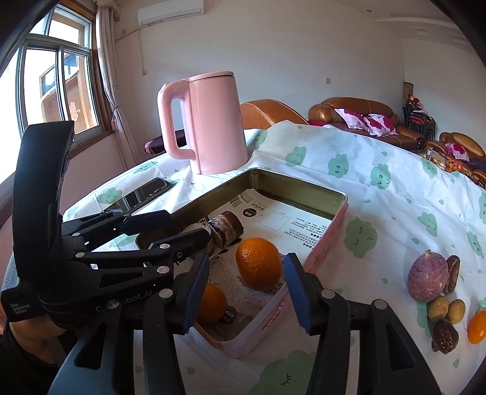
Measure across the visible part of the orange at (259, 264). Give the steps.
Real size ~ 4.6 cm
Edge pixels: (252, 237), (266, 290)
Size in pixels = sqrt((266 - 252)**2 + (290 - 237)**2) = 55 px
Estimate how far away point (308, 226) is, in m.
0.223
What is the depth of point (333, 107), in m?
2.092
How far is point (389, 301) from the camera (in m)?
0.122
